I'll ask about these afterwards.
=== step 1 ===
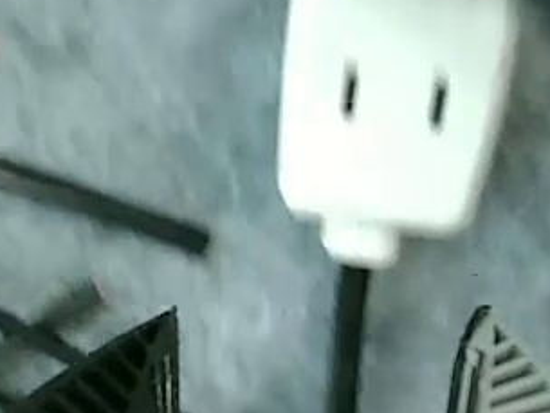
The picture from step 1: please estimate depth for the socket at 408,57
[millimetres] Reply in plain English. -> The socket at 408,57 appears at a camera distance of 109 mm.
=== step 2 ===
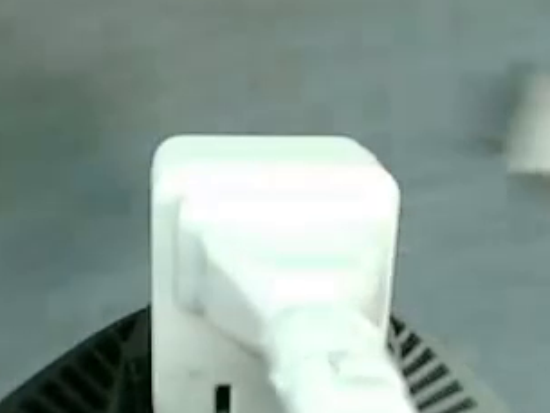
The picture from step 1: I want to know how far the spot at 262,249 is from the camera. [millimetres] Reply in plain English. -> The spot at 262,249 has a depth from the camera of 140 mm.
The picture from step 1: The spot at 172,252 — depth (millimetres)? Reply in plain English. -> The spot at 172,252 lies at roughly 141 mm from the camera.
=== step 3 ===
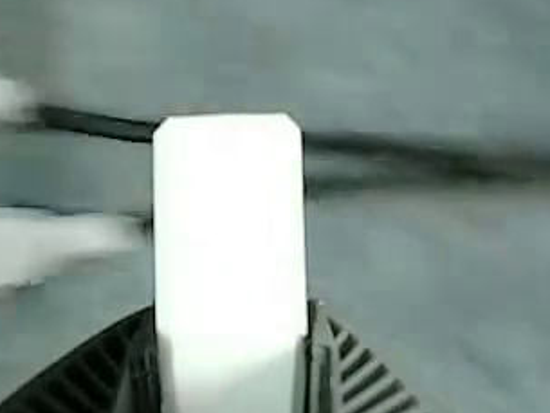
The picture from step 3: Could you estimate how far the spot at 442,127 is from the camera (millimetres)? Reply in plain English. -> The estimated depth of the spot at 442,127 from the camera is 199 mm.
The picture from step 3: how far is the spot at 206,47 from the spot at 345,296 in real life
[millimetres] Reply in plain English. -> As the crow flies, the spot at 345,296 to the spot at 206,47 is 75 mm.
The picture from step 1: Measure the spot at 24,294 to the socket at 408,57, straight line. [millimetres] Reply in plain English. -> In the real scene, the spot at 24,294 and the socket at 408,57 are separated by 82 mm, point to point.
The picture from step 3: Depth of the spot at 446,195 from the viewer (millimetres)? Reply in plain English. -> The z-distance from the camera to the spot at 446,195 is 205 mm.
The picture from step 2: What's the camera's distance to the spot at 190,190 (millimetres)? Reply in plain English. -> The camera is separated from the spot at 190,190 by 105 mm.
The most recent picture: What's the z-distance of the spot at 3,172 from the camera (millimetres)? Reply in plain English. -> From where the picture was taken, the spot at 3,172 is about 203 mm away.
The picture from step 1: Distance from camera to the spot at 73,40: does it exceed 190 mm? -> nope
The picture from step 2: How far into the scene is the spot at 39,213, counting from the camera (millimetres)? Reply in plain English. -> Along the camera's viewing axis, the spot at 39,213 is 212 mm out.
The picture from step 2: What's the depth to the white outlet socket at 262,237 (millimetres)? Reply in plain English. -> The range from the camera to the white outlet socket at 262,237 is 105 mm.
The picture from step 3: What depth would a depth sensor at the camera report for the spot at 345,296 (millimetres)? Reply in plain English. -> The spot at 345,296 appears at a camera distance of 216 mm.
